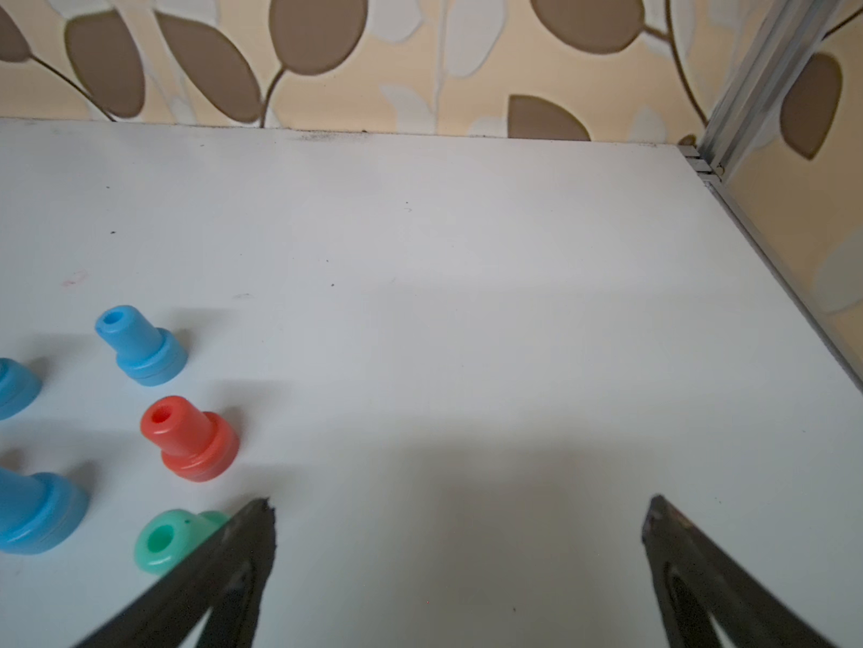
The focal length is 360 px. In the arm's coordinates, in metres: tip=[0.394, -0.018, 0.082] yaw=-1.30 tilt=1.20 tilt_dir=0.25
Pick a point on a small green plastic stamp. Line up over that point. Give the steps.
Small green plastic stamp: pixel (179, 530)
Where the gripper would land: (450, 574)
Error right in the image ≈ -0.091 m
Error up in the image ≈ 0.005 m
Image right, in the arm's axes = (cos(yaw), sin(yaw)) = (cos(-1.30), sin(-1.30)) = (0.267, -0.964)
Image up, in the arm's axes = (-sin(yaw), cos(yaw)) = (0.964, 0.267)
Move = error right · image right + error up · image up = -0.091 · (0.267, -0.964) + 0.005 · (0.964, 0.267) = (-0.019, 0.089) m
Target = tip + move = (0.394, -0.018) + (-0.019, 0.089) = (0.375, 0.071) m
Length of the move = √((-0.019)² + 0.089²) = 0.091 m
Lined up already (within 0.02 m)? 0.091 ≥ 0.02, so no
